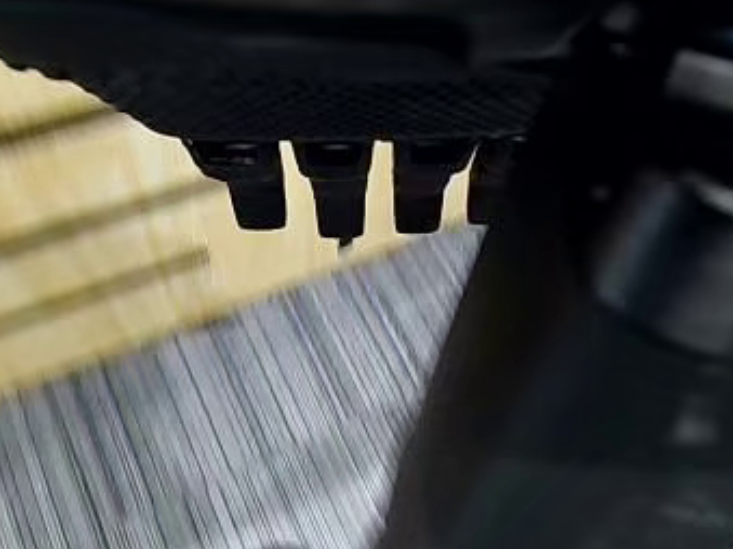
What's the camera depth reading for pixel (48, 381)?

65.2 cm

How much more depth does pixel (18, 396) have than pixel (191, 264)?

11.5 cm

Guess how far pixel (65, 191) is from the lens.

36.7 cm

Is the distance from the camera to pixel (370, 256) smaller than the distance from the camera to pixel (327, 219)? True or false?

false

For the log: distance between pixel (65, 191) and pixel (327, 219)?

26.0 cm

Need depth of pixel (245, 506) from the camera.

62.5 cm

